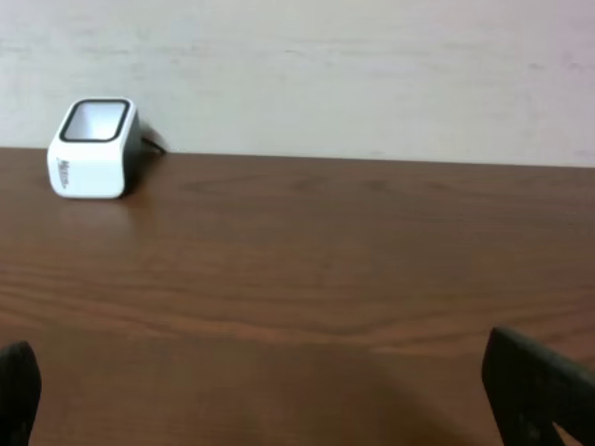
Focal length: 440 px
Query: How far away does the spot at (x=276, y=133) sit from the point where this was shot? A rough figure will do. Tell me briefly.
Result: Looks like 60 centimetres.
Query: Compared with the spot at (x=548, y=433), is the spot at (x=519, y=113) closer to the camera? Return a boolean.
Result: False
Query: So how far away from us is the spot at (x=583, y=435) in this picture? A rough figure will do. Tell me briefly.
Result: Around 7 centimetres.
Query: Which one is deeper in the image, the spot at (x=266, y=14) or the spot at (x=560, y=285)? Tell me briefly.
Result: The more distant is the spot at (x=266, y=14).
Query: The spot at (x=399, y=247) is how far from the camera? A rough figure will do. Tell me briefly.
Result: 43 centimetres.
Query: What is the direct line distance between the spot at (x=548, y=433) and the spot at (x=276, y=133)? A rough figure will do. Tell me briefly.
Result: I get 54 centimetres.
